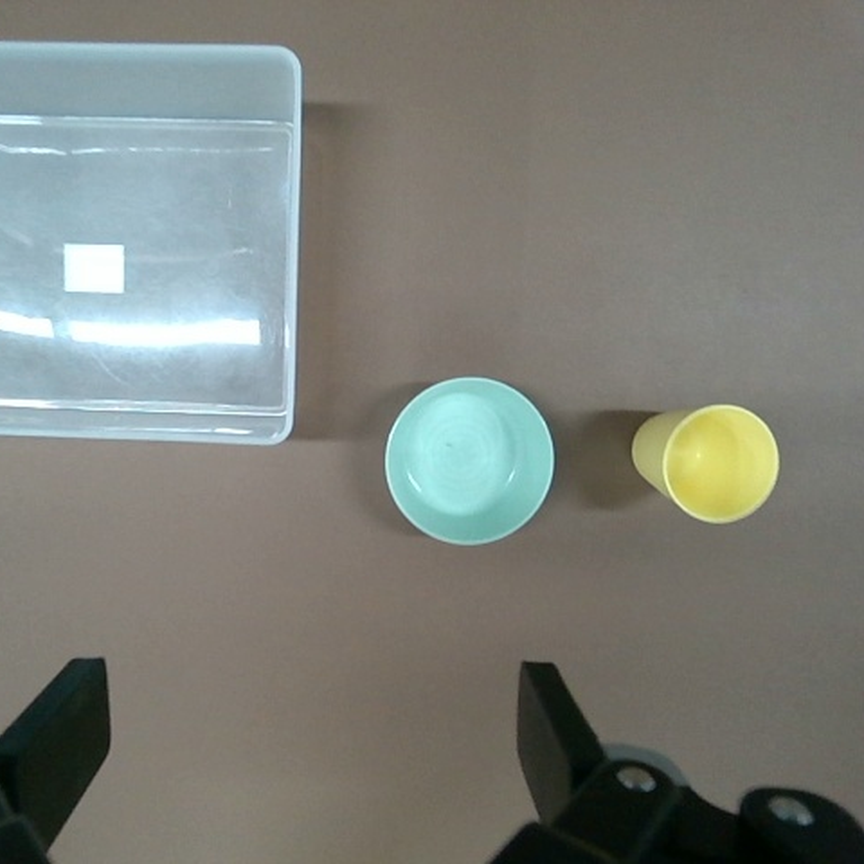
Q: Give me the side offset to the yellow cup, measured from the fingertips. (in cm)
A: 27.0 to the right
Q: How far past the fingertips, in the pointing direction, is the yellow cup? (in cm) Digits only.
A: 35.3
